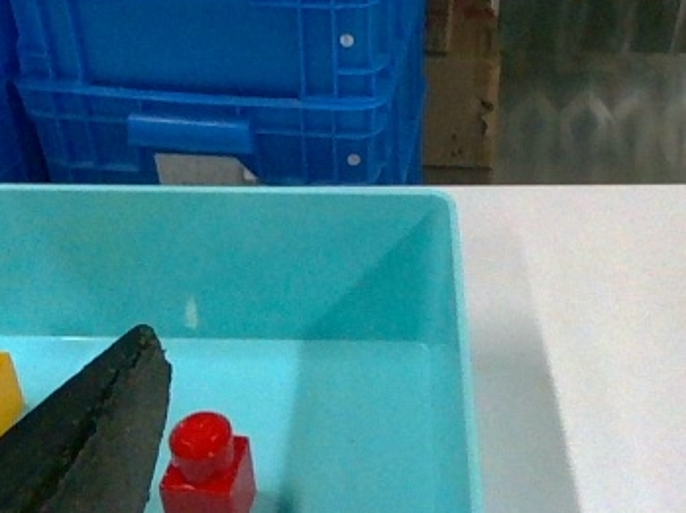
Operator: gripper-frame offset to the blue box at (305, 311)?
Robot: 74 mm left, 232 mm down, 263 mm forward
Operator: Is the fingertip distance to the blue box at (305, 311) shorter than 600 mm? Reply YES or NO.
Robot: YES
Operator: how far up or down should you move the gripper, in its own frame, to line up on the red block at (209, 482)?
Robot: 213 mm down
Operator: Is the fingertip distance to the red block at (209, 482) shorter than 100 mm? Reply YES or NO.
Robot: NO
